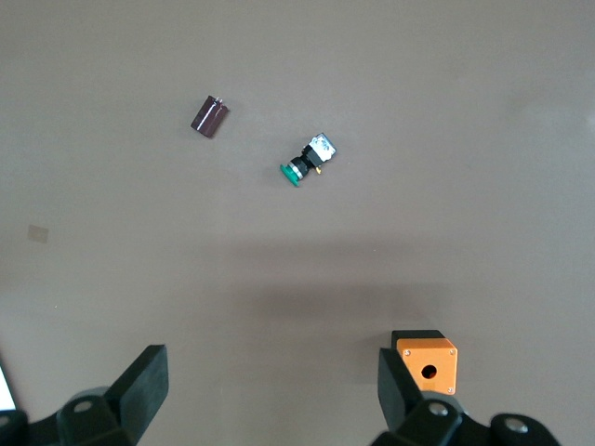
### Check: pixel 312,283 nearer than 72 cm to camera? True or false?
True

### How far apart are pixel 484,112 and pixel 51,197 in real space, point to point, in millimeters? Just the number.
651

